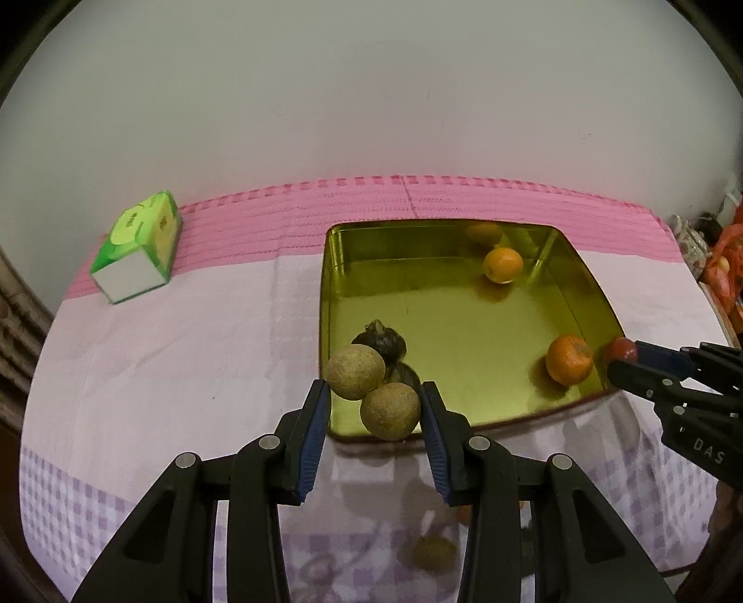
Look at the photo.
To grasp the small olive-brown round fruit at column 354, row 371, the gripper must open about 0.024 m.
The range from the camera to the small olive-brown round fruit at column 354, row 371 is 0.112 m.
